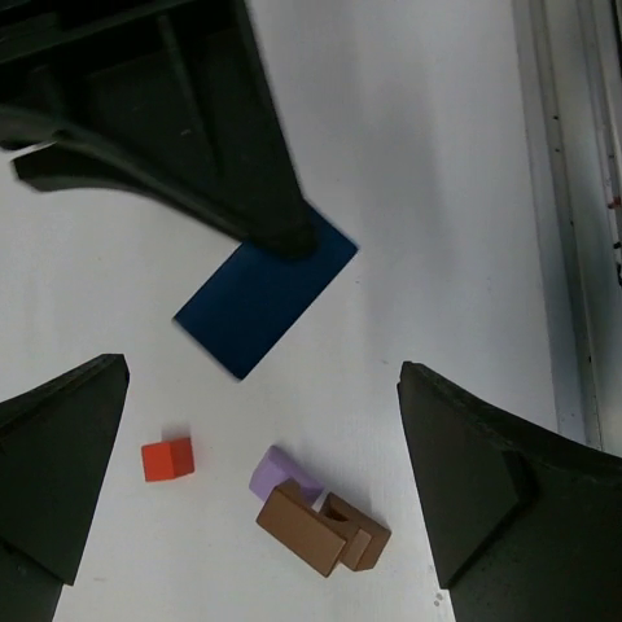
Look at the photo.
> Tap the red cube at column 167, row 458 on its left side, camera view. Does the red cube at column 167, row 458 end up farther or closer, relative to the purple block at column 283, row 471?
closer
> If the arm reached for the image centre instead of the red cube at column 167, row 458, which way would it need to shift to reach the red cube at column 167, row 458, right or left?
left
